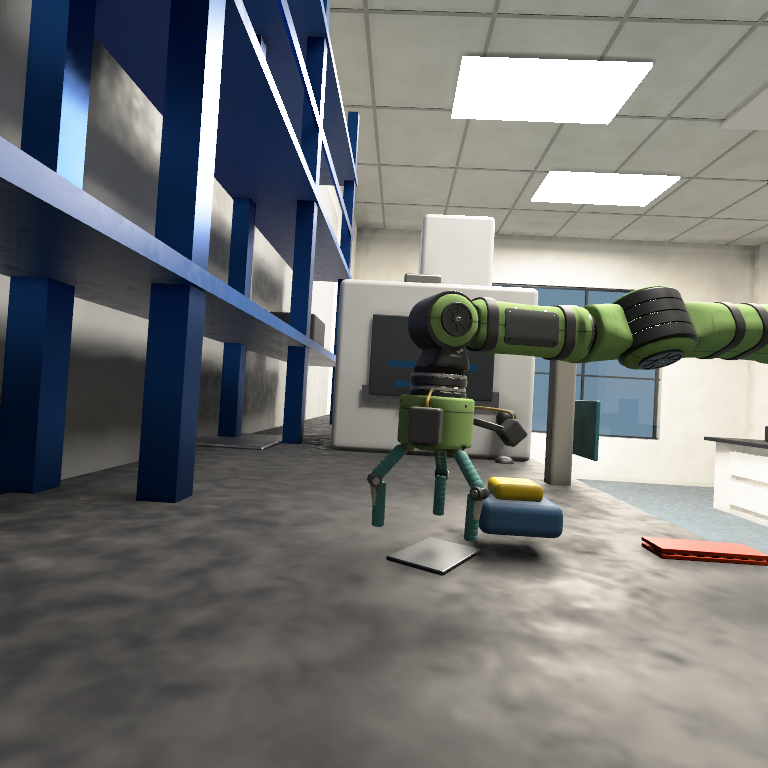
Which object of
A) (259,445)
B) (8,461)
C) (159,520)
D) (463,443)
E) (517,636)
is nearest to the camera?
(517,636)

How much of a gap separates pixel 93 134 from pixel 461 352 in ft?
3.373

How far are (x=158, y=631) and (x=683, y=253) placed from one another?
802.5 centimetres

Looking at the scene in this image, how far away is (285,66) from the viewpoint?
71.61 inches

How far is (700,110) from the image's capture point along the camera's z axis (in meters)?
3.811

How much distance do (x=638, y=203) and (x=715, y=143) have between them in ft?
4.050

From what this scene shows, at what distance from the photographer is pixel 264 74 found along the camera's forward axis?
99.9 centimetres

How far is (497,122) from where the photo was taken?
4.134 meters

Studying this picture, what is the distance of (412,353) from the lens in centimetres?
147.6

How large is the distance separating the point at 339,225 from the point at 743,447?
470.2 centimetres

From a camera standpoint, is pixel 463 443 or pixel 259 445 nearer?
pixel 463 443

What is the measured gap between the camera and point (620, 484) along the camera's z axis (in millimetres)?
6444

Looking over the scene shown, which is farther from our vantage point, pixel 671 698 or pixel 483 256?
pixel 483 256

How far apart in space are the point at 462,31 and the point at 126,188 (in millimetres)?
2904

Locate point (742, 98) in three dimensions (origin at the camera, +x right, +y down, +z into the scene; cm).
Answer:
(271.0, -215.8, 363.9)

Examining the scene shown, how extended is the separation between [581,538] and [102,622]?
1.857ft

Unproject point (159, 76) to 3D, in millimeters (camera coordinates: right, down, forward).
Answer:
(-478, -655, 1025)

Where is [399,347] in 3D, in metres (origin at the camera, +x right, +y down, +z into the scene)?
(0.048, -0.112, 1.477)

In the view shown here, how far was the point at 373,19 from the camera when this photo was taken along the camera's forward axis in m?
3.081

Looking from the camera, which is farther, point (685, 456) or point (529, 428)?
point (685, 456)

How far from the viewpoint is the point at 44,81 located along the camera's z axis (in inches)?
29.36

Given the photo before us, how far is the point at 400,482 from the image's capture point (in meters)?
1.007

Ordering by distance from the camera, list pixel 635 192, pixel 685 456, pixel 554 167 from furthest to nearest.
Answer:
pixel 685 456, pixel 635 192, pixel 554 167
